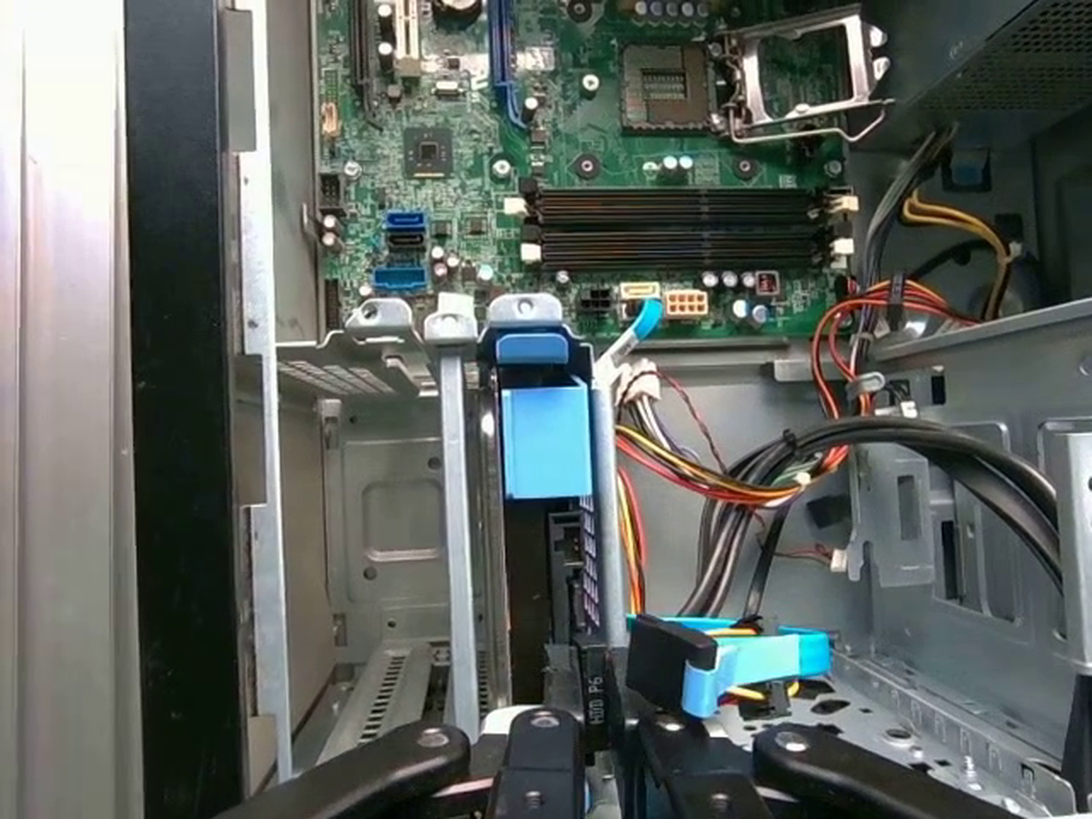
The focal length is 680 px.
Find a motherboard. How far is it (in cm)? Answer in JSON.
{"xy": [517, 145], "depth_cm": 30.8}
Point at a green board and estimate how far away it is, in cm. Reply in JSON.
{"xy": [577, 123], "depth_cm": 31.2}
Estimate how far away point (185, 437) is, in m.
0.135
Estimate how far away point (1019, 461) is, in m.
0.211
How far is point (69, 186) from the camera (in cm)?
30.5
